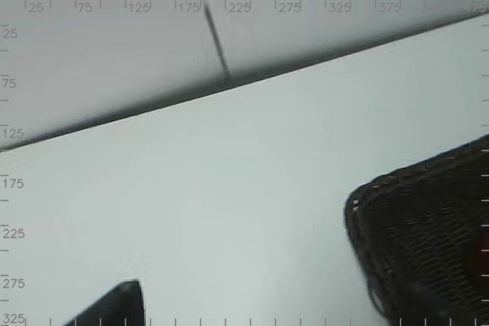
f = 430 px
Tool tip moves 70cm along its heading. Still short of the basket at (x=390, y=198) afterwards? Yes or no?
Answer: No.
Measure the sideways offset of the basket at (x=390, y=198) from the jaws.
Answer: 13.2cm right.
